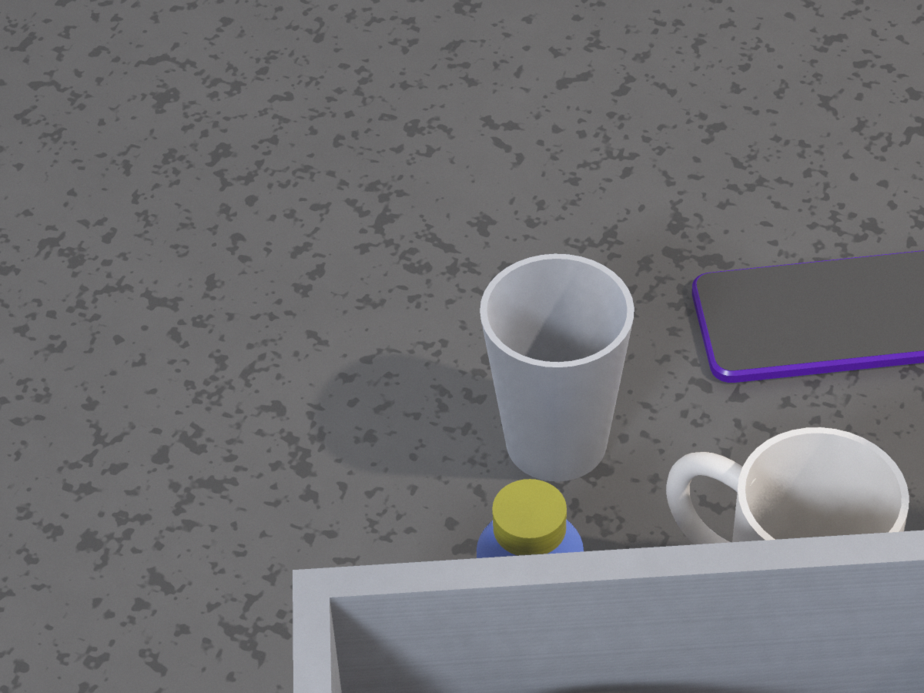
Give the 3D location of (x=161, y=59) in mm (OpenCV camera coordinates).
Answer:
(-167, -159, 1234)

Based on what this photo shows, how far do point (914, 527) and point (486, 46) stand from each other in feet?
1.268

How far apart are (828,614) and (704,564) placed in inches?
2.35

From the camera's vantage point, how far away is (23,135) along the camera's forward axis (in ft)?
3.927

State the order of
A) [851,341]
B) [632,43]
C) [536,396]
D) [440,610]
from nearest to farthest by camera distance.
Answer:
[440,610]
[536,396]
[851,341]
[632,43]

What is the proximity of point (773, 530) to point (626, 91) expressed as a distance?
1.063 ft

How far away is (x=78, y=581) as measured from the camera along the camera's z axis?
1000 millimetres

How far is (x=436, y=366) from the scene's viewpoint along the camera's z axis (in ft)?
3.539

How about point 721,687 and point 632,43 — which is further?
point 632,43

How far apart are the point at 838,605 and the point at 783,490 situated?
0.093m

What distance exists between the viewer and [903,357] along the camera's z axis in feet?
3.494

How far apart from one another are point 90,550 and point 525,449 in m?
0.203

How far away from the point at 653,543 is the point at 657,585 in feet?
0.509

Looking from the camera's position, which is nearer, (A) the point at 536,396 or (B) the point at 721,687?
(B) the point at 721,687

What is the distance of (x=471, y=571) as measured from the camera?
850 mm

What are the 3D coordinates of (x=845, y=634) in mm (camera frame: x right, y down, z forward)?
(152, 114, 882)

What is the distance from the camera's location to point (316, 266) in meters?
1.126

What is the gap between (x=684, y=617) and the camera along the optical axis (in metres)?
0.867

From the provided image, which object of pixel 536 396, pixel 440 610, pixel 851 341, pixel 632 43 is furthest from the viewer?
pixel 632 43

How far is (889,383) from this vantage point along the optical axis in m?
1.063

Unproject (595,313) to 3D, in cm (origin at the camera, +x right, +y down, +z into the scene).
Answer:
(6.1, -1.5, 101.0)

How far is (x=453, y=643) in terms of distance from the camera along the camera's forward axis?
0.872m

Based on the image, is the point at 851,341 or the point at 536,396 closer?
the point at 536,396
